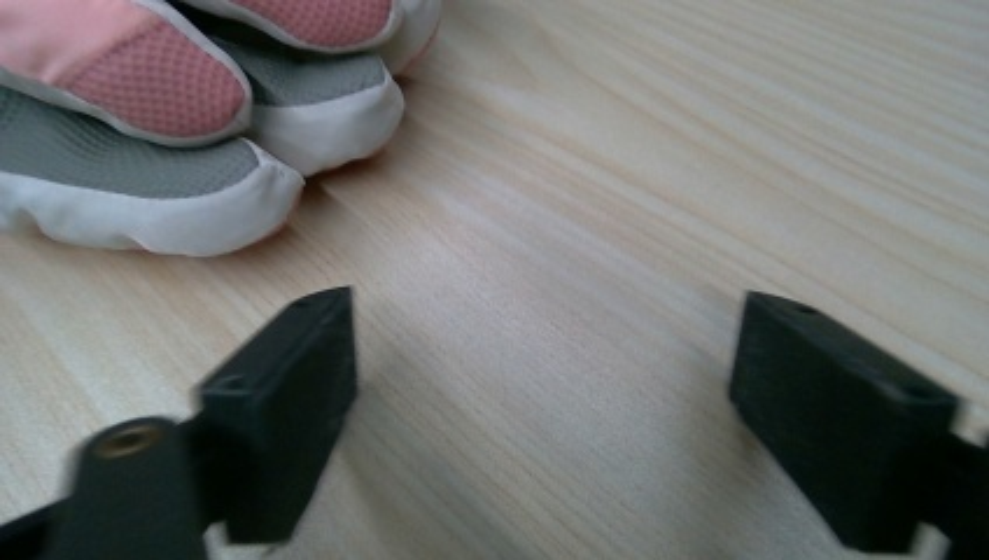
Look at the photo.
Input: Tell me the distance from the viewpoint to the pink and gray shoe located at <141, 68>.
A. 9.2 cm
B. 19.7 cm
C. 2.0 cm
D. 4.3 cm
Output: A.
